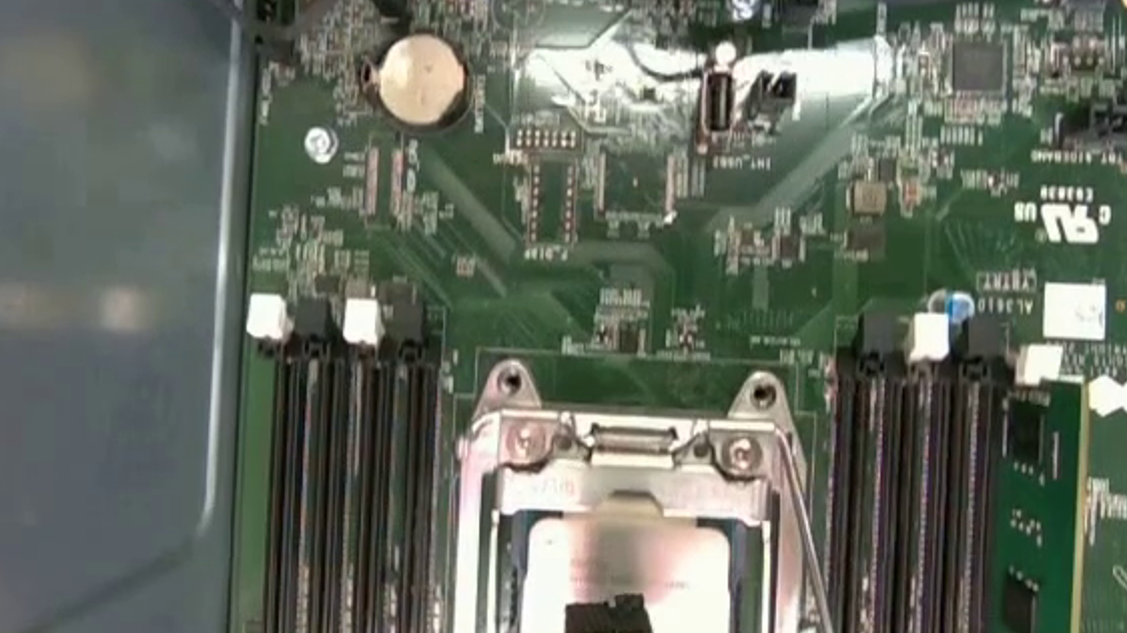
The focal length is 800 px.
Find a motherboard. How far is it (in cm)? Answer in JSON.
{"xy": [628, 247], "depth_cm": 17.8}
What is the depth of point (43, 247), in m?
0.122
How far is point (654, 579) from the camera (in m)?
0.167
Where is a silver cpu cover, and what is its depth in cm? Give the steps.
Location: (592, 503)
Edges: (457, 531), (804, 543)
Span in the image = sqrt((804 - 457)^2 + (543 - 531)^2) = 347 px
Actual span: about 7.6 cm
Depth = focal length * actual span / span in the image = 800 * 7.6 / 347 = 17.5 cm
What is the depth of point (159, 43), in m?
0.151
